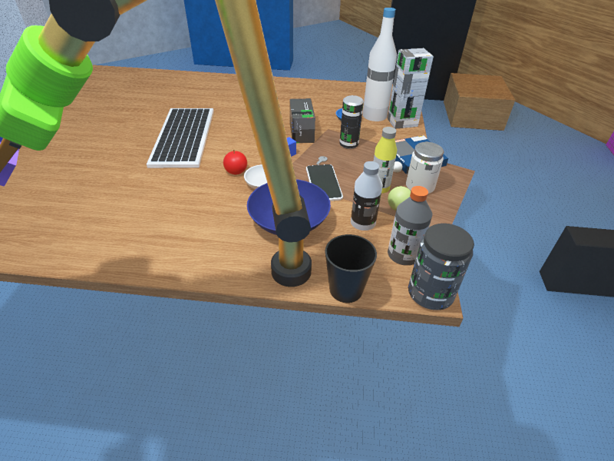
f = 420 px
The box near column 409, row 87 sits 116 cm from the camera.
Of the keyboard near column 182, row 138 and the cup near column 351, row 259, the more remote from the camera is the keyboard.
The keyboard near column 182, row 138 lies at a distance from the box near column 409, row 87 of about 64 cm.
